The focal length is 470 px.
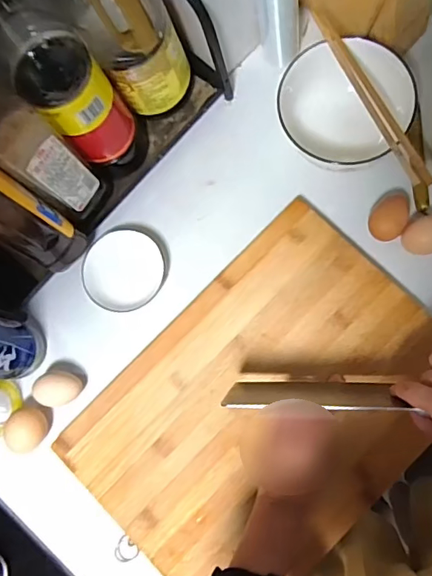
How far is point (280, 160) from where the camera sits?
0.617 metres

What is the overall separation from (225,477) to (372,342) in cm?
22.7

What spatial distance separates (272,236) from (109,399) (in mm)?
276

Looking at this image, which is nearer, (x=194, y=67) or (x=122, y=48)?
(x=122, y=48)

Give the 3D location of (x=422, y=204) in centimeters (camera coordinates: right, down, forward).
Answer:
(25.0, -10.1, 55.2)

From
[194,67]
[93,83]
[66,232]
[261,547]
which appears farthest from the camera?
[194,67]

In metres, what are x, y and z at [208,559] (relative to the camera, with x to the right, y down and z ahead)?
(-0.007, 0.299, 0.504)

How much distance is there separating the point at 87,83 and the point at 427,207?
0.392 metres

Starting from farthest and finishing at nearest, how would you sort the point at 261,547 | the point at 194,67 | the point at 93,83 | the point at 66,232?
the point at 194,67 → the point at 66,232 → the point at 93,83 → the point at 261,547

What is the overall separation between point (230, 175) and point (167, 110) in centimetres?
11.0

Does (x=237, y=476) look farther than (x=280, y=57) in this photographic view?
No

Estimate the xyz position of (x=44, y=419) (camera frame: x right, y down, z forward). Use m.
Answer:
(-0.199, 0.158, 0.583)

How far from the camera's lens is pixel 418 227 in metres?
0.530

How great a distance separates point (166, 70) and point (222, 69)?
0.215 ft

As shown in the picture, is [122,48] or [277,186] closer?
[122,48]

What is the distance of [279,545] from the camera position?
452 millimetres

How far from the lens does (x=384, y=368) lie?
51.4 cm

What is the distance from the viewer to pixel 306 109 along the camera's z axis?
0.656 meters

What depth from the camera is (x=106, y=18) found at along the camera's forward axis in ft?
1.651

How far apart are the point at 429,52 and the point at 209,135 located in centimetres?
29.8

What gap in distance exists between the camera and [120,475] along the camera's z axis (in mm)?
545

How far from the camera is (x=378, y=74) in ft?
1.766

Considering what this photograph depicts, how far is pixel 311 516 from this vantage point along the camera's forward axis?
1.565 feet
